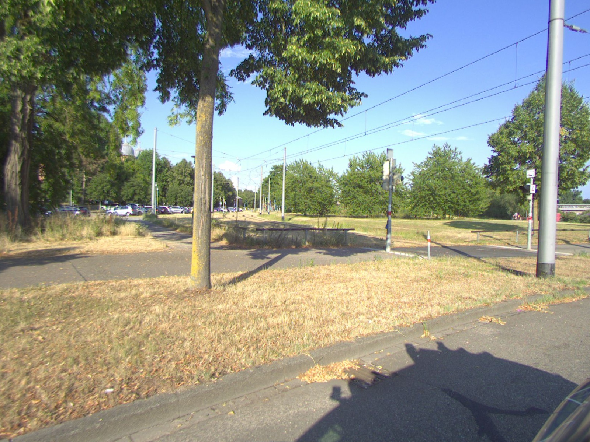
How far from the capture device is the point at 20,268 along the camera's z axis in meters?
7.32

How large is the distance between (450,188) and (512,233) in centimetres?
2480

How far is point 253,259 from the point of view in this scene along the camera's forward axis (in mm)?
10226

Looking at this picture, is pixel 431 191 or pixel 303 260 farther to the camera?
pixel 431 191

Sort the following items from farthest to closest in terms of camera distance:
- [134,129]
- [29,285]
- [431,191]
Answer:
[431,191]
[134,129]
[29,285]

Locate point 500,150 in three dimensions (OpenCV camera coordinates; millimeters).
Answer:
(12311, -4053, 22299)

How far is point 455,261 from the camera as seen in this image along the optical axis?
10.6m

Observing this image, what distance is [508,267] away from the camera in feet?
33.9

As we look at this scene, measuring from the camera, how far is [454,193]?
4614 centimetres

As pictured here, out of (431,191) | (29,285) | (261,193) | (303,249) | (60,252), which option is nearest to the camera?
(29,285)

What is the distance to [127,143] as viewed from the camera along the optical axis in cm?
1070

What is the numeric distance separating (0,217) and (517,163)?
2554cm

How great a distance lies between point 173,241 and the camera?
531 inches

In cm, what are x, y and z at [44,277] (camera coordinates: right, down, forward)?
(-469, 103, 672)

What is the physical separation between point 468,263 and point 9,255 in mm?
11974

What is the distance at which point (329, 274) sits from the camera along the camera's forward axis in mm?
8087

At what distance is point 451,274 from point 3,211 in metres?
14.3

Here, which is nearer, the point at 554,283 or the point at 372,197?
the point at 554,283

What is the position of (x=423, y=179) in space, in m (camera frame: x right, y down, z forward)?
(16.52, -5.12, 47.50)

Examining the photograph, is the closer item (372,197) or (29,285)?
(29,285)

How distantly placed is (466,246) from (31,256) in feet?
55.5

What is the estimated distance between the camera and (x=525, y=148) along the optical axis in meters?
21.5

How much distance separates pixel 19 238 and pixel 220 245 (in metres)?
6.23
